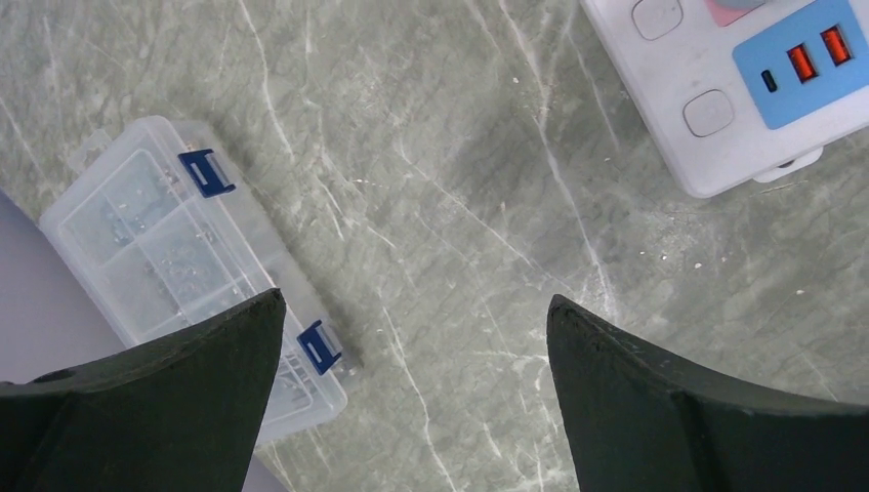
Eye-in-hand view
Q1. You're trying to reach the white power strip at pixel <671, 38>. Move left or right?
A1. right

Q2. what depth is the white power strip at pixel <671, 38> at
Give it in inches. Just the number.
A2. 6.4

